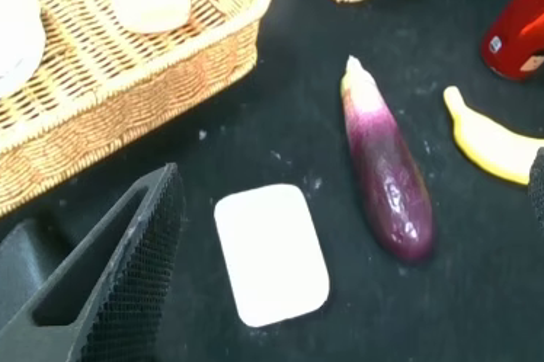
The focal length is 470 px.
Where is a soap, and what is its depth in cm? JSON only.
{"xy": [272, 252], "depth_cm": 29.6}
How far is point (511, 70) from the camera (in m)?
0.420
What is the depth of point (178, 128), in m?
0.338
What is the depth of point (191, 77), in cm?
31.6
